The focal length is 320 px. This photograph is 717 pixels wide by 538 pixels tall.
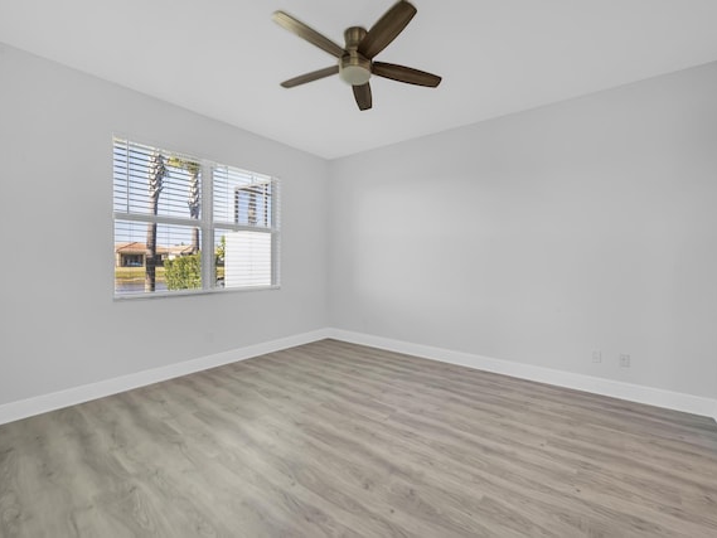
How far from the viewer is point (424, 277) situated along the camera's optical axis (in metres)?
4.10

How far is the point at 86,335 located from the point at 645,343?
4858 millimetres

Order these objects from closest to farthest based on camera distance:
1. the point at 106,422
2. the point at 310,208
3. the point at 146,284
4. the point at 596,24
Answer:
the point at 596,24 < the point at 106,422 < the point at 146,284 < the point at 310,208

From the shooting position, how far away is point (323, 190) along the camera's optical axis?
507cm

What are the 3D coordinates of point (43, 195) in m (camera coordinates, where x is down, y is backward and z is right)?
(-0.59, -2.63, -2.51)

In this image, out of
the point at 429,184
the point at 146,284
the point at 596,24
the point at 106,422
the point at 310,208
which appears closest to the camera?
the point at 596,24

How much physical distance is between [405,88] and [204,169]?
2.34m

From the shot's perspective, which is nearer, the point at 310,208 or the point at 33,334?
the point at 33,334

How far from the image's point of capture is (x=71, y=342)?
2765 mm

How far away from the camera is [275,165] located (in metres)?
4.35

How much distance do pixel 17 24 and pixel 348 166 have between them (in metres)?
3.42

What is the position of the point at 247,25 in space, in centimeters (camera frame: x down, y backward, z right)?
(-167, -221, -76)

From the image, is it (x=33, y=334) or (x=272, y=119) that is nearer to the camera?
(x=33, y=334)

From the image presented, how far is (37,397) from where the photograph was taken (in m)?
2.60

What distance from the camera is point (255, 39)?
2340 millimetres

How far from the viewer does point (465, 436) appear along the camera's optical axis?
221 cm

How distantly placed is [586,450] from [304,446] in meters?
1.85

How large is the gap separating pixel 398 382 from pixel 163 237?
9.32 ft

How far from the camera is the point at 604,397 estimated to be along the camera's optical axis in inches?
111

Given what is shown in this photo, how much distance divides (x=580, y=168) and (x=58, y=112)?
462 centimetres

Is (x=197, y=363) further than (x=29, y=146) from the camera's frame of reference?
Yes

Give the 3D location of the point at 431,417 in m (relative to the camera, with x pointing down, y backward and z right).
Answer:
(1.18, -2.50, 0.59)

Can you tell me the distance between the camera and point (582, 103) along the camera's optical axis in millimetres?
2976
